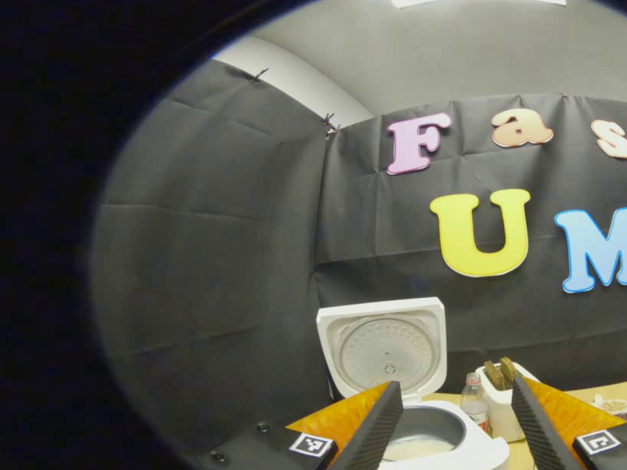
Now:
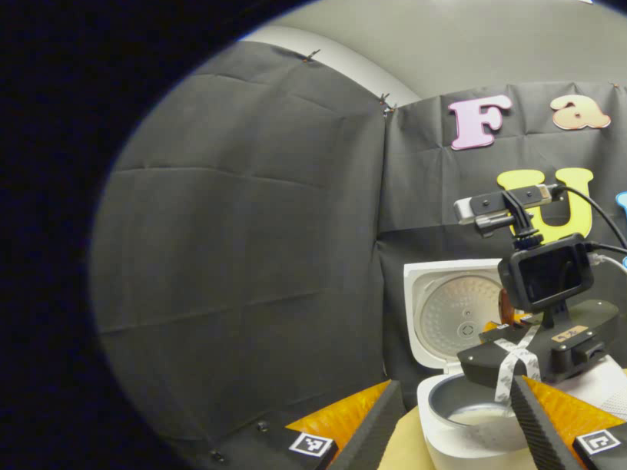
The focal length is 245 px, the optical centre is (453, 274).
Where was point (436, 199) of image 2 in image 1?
[369, 228]
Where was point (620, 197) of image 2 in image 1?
[559, 217]
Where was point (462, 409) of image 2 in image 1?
[398, 441]
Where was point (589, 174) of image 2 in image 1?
[526, 195]
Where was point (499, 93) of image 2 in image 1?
[440, 111]
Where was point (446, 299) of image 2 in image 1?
[363, 342]
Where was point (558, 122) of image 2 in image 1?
[497, 140]
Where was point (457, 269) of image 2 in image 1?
[369, 314]
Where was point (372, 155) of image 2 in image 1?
[309, 182]
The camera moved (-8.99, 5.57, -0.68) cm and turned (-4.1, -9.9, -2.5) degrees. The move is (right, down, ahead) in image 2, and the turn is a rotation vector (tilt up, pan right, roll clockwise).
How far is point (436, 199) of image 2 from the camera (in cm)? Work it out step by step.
In image 1: (369, 228)
Lens distortion: too large to triangulate
Depth ≈ 94.8 cm
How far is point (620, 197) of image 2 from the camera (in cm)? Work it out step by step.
In image 1: (559, 217)
Lens distortion: too large to triangulate
Depth ≈ 69.9 cm
